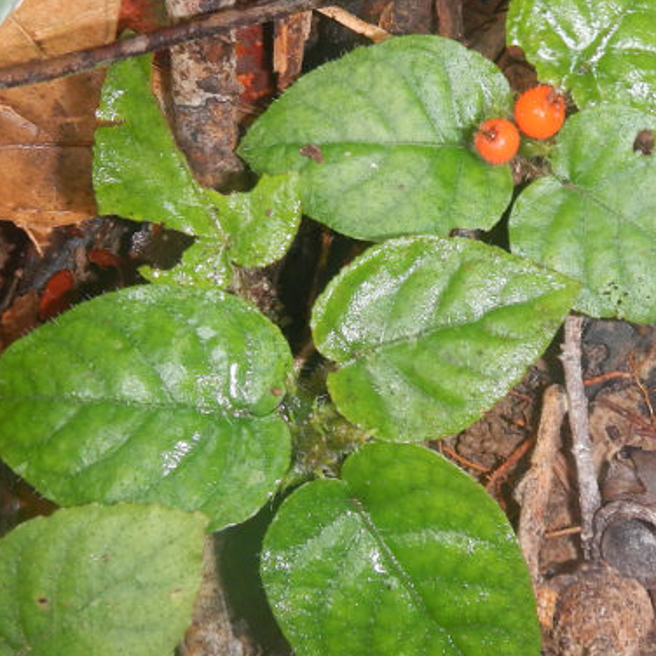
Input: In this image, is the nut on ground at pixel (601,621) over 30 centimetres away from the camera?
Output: nope
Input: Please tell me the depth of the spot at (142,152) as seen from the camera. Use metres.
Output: 0.143
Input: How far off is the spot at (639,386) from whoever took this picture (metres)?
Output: 0.162
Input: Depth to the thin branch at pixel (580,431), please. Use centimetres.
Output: 15.6
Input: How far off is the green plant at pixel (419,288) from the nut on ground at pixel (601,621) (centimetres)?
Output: 5.0
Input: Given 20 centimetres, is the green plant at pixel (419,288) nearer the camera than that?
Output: yep
